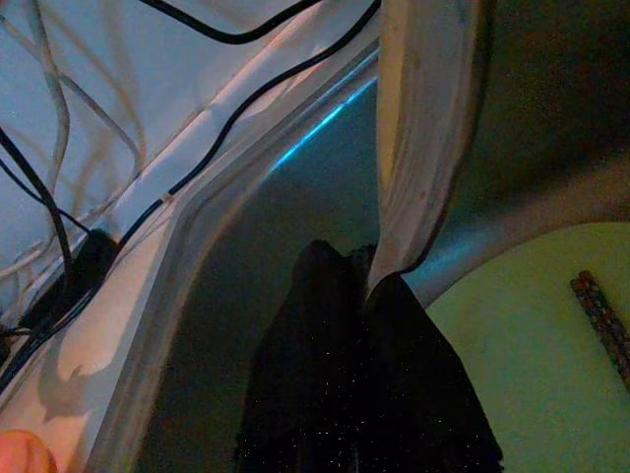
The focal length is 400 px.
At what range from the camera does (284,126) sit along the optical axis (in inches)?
9.75

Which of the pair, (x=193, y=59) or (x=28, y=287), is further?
(x=28, y=287)

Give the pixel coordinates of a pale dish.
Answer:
[425,137]

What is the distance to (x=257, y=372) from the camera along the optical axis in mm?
66

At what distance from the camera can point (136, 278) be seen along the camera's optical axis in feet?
1.120

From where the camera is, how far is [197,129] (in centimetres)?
35.5

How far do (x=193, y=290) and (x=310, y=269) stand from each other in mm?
193

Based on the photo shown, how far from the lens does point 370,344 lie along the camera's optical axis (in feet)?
0.226

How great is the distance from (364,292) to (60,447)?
0.876ft

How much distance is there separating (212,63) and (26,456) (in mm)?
294

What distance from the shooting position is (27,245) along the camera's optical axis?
0.425m

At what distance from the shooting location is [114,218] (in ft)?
1.331

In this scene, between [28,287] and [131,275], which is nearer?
[131,275]

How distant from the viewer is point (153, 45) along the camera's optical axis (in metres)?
0.305

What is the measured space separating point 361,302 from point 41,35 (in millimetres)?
330

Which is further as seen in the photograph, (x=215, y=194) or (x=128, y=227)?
(x=128, y=227)

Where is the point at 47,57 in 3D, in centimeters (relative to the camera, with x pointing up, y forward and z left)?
(12.9, 29.9, 19.9)

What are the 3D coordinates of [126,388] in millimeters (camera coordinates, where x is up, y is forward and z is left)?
(-91, 226, 106)
